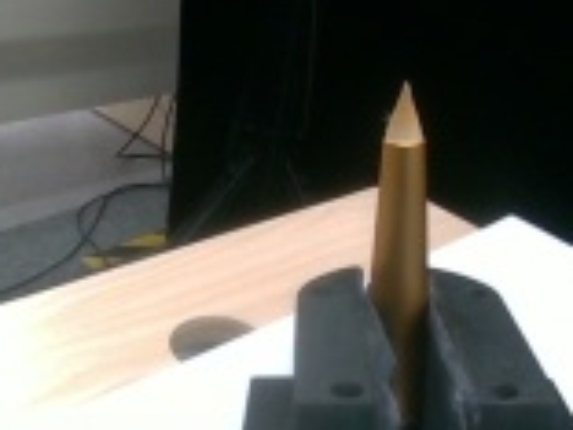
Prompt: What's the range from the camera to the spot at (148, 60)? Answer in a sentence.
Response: The z-distance from the camera to the spot at (148, 60) is 6 ft.

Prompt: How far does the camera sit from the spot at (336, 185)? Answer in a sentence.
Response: Relative to the camera, the spot at (336, 185) sits at a depth of 5 ft.

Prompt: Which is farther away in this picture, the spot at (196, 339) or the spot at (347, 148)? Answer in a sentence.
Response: Of the spot at (196, 339) and the spot at (347, 148), the more distant from the viewpoint is the spot at (347, 148).

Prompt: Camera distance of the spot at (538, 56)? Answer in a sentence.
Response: The distance from the camera to the spot at (538, 56) is 4 ft.

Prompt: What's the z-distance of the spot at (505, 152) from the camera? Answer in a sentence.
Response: The spot at (505, 152) has a depth from the camera of 4 ft.

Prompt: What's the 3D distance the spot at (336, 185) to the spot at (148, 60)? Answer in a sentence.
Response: The straight-line distance between the spot at (336, 185) and the spot at (148, 60) is 2 ft.

